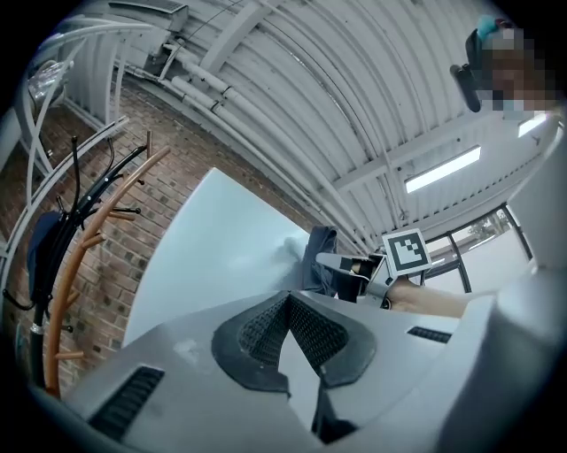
Input: Does pixel column 356, row 111 appear deeper in the image than pixel column 347, row 132? True or false?
Output: false
Input: how far past pixel column 350, row 183 is pixel column 363, row 221, depth-wise
Reply in plain English.
Output: I'd say 0.85m.
Input: Pixel column 327, row 164 is how far from pixel column 347, row 132? Reply in plain English.
Output: Around 0.45m, point to point.
Input: What's the depth of pixel column 395, row 222 in this frame? Reply in plain English.
Output: Roughly 2.24m from the viewpoint.
